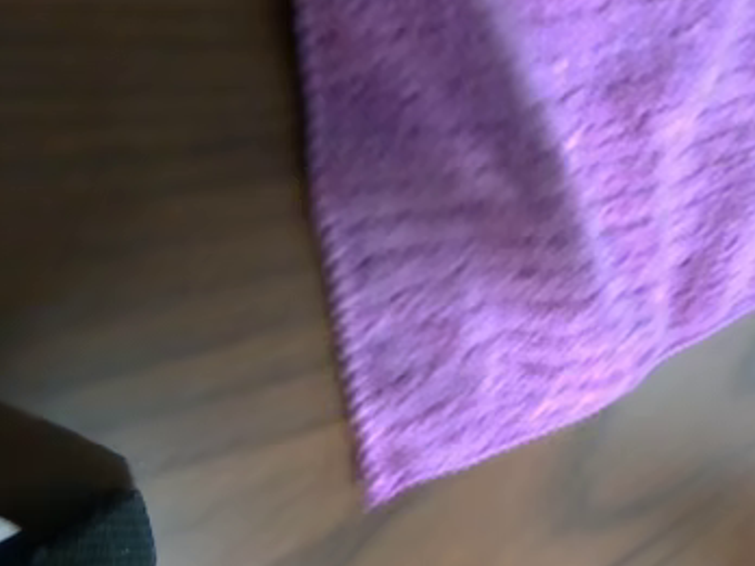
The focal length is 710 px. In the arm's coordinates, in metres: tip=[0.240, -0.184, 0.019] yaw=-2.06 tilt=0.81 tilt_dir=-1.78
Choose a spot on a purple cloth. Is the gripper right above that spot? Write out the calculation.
Purple cloth: at (625, 70)
Where the gripper would land: (321, 447)
Gap right in the picture ≈ 0.070 m
Gap up in the picture ≈ 0.062 m
Picture right, in the arm's axes = (cos(yaw), sin(yaw)) = (cos(-2.06), sin(-2.06)) = (-0.470, -0.883)
Picture up, in the arm's axes = (-sin(yaw), cos(yaw)) = (0.883, -0.470)
Move = gap right × picture right + gap up × picture up = 0.070 × (-0.470, -0.883) + 0.062 × (0.883, -0.470) = (0.022, -0.091) m
New position = tip + move = (0.240, -0.184) + (0.022, -0.091) = (0.262, -0.275) m
Length of the move = √(0.022² + (-0.091)²) = 0.094 m
Lined up (within 0.02 m)? 0.094 ≥ 0.02, so no
